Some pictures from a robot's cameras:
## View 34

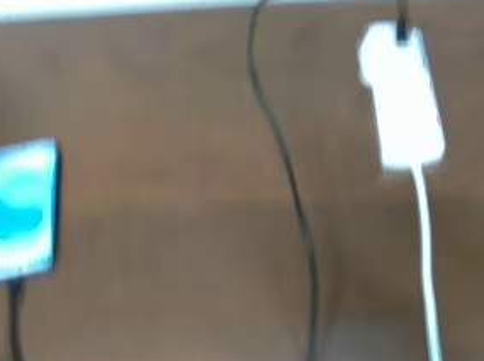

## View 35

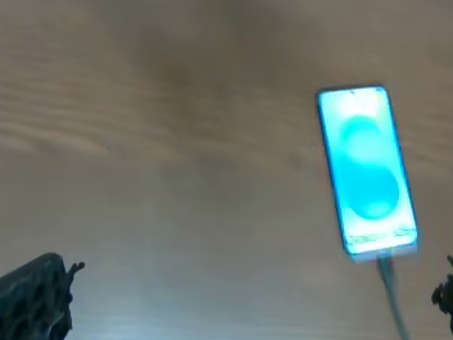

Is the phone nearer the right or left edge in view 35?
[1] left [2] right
[2]
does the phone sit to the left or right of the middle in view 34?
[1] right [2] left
[2]
